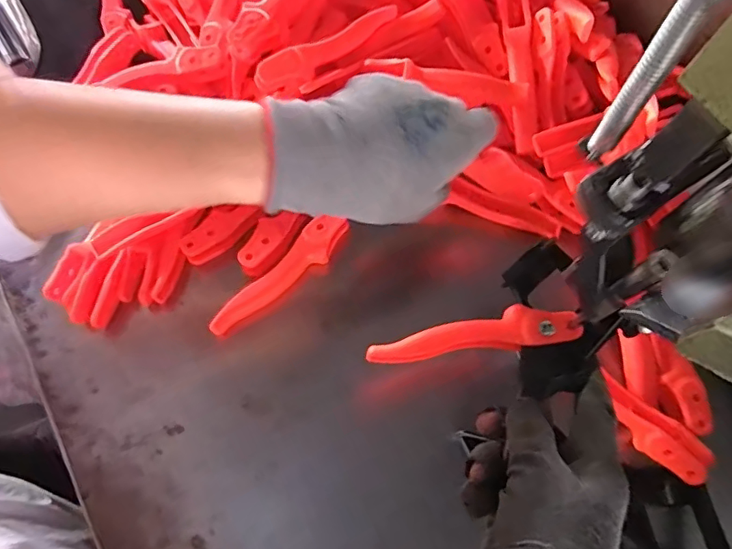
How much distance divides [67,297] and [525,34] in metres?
0.396

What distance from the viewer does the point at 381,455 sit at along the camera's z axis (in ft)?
1.118

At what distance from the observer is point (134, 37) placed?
445 mm

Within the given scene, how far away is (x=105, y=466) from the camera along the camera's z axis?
1.104ft

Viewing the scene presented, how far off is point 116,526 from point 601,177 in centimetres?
33.8

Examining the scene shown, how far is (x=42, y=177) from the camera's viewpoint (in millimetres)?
233

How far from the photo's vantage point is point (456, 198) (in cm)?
40.7

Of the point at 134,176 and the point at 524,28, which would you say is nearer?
the point at 134,176

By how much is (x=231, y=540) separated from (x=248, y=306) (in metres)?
0.151

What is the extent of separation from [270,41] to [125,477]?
33.9 centimetres

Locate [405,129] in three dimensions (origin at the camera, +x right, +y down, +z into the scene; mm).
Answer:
(21, -75, 267)

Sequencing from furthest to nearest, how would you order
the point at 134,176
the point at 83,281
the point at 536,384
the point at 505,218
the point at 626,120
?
the point at 505,218 → the point at 83,281 → the point at 536,384 → the point at 134,176 → the point at 626,120

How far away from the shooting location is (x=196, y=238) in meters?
0.380

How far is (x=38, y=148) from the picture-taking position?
22.8cm

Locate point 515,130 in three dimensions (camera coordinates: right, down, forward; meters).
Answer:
(0.119, -0.114, 0.409)

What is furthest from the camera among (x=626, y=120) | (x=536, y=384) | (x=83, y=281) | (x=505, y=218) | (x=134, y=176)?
(x=505, y=218)

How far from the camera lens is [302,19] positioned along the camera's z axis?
0.431 meters

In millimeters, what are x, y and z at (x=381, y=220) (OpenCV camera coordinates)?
(9, -30, 288)

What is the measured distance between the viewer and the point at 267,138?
0.793ft

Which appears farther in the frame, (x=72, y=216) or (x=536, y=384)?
(x=536, y=384)

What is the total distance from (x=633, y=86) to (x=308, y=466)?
0.925 feet

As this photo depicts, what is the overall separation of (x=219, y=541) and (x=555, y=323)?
247mm

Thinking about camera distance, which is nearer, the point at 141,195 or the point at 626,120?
the point at 626,120
